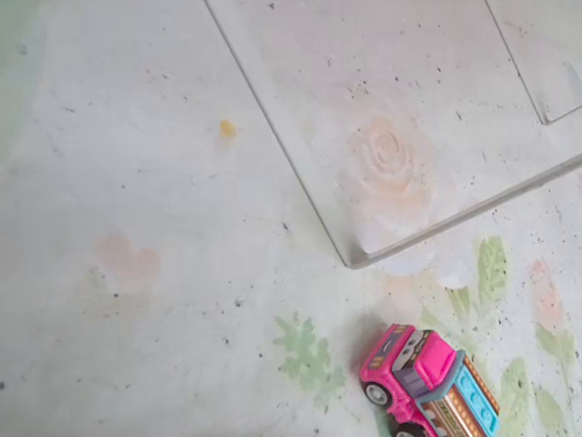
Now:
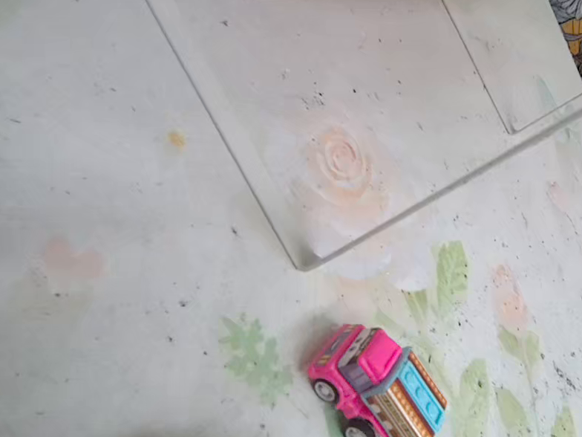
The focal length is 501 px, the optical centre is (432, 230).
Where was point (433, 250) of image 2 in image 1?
[474, 245]
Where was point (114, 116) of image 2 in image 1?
[167, 104]
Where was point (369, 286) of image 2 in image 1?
[414, 283]
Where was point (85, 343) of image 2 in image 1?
[145, 346]
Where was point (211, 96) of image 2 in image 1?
[261, 83]
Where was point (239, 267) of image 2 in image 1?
[291, 265]
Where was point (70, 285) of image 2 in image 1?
[128, 284]
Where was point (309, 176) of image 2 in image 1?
[356, 168]
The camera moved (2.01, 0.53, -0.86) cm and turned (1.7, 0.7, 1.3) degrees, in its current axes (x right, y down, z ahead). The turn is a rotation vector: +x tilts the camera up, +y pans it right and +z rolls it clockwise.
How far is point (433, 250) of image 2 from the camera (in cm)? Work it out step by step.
In image 1: (474, 245)
Lens distortion: small
Without the rotation = (474, 245) rotated by (-1.7, -0.7, -1.3) degrees = (468, 259)
Shift in x = 468 - 433 = 35 px
Pixels from centre = 468 - 432 = 36 px
Depth = (focal length * move right - pixels from centre * move ahead) / shift = (501 * 2.01 - 36 * (-0.86)) / 35 = (1007.01 - (-30.96)) / 35 = 1037.97 / 35 = 29.7 cm
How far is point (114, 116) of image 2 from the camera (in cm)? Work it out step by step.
In image 1: (167, 104)
Lens distortion: small, but non-square pixels can throw off triangulation
Depth by eye ~ 17.6 cm
